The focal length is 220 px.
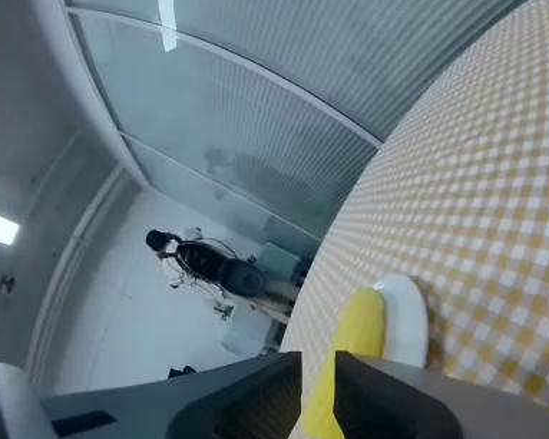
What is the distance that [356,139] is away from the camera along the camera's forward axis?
31.19 inches

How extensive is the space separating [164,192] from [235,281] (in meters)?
1.557

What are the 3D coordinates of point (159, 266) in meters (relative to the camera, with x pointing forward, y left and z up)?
(2.608, 1.449, -0.546)

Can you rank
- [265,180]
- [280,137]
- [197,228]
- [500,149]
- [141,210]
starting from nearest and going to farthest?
[500,149] < [280,137] < [265,180] < [197,228] < [141,210]

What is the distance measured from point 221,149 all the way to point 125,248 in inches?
86.16

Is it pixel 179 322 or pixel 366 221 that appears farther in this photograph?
pixel 179 322

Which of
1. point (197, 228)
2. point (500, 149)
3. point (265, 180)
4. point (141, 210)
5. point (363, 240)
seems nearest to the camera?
point (500, 149)

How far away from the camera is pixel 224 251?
80.41 inches

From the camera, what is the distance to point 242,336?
2.025 metres

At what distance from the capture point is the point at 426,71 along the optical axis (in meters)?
0.451

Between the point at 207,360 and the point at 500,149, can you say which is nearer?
the point at 500,149

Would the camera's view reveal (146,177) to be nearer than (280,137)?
No

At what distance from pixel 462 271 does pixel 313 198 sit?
118.2cm

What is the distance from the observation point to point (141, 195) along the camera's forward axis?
2.791 metres

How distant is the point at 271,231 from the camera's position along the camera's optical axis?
212.7cm

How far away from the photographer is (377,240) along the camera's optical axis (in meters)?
0.299

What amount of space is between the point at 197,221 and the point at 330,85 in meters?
2.446

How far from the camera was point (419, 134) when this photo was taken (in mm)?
334

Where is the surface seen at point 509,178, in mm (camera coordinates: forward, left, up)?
(122, -200, 44)

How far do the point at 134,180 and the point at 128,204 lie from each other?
0.326 m

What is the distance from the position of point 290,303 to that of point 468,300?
212.4 cm

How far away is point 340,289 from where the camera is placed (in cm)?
33.1

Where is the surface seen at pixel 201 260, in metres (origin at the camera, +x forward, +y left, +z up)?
(1.927, 0.661, -0.353)
